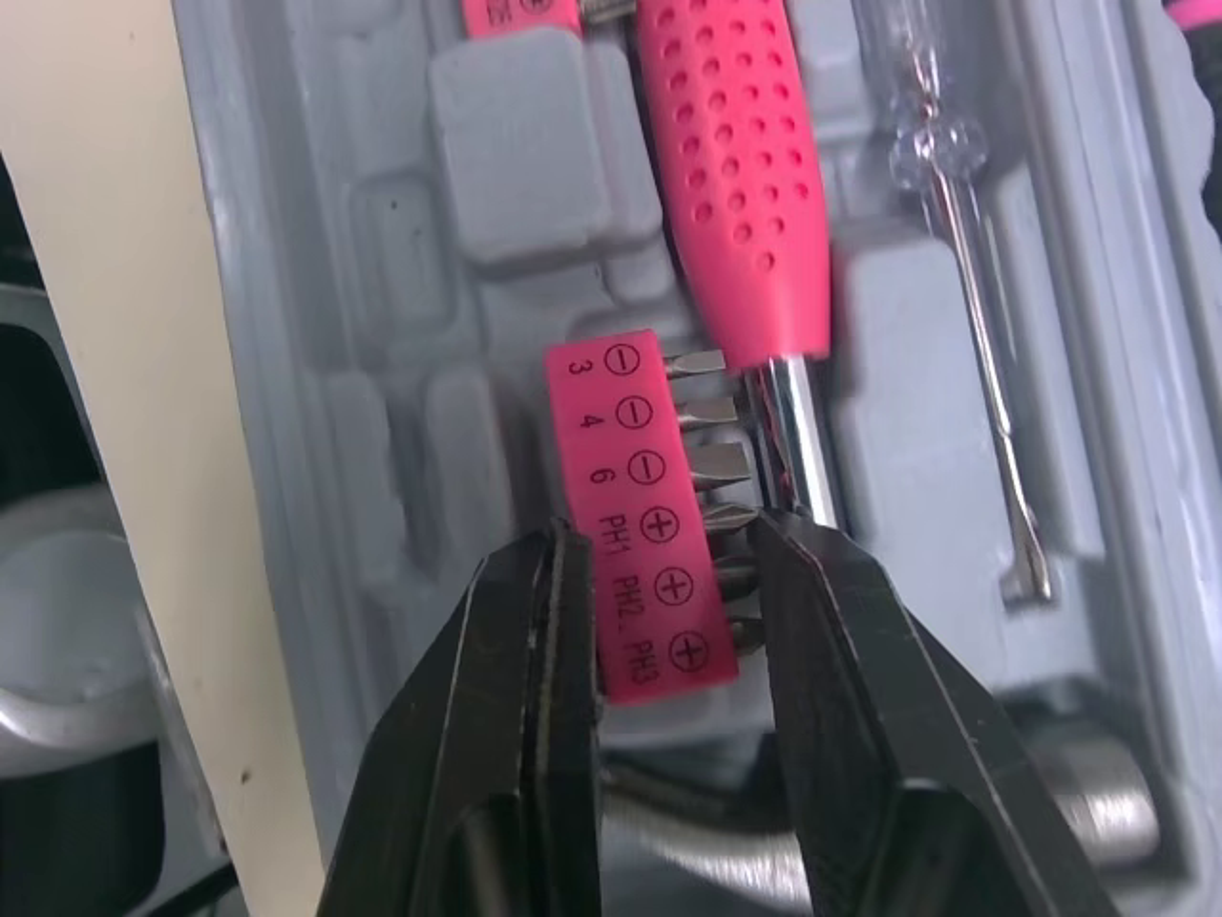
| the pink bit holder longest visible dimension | 5cm |
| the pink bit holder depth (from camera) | 9cm |
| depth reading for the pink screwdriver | 10cm |
